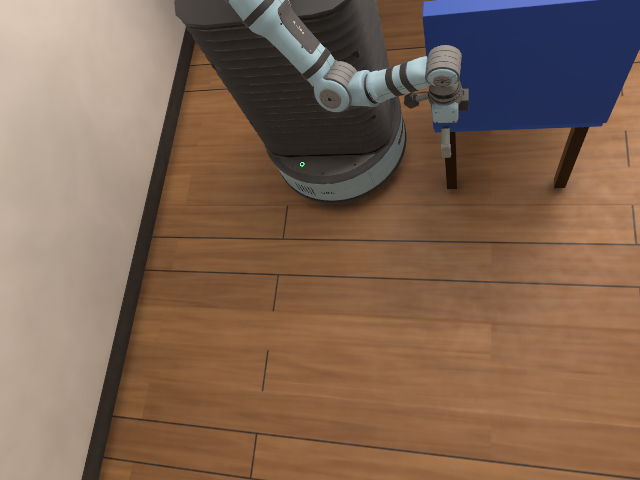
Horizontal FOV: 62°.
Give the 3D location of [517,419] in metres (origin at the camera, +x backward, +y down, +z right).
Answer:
(-1.632, 0.547, 0.602)

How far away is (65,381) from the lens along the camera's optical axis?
173.4cm

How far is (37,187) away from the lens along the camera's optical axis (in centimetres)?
160.8

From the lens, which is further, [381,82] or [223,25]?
[223,25]

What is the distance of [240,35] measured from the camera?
1.30 meters

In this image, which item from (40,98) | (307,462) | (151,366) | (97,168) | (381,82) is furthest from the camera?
(151,366)

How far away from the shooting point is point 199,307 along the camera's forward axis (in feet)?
6.65

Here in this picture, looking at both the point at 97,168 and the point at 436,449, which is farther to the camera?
the point at 97,168

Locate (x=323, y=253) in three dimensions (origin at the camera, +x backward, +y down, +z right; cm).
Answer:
(-197.8, 5.0, 1.3)

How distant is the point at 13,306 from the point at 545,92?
5.050 ft

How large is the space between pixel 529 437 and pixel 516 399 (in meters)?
0.11

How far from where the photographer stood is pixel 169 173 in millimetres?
2279

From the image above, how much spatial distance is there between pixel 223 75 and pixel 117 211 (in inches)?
30.12

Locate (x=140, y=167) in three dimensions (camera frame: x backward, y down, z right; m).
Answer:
(-2.112, -0.286, -0.707)

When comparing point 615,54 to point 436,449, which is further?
point 436,449

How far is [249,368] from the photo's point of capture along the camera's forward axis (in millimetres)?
1896

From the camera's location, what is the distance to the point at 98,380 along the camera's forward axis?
1890mm

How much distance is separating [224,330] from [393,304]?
2.055ft

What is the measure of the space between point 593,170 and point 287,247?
3.639 ft

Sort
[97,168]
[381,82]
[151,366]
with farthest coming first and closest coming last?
1. [151,366]
2. [97,168]
3. [381,82]

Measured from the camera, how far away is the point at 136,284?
2090mm

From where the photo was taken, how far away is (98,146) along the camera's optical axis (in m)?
1.87

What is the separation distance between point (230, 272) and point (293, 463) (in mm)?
721
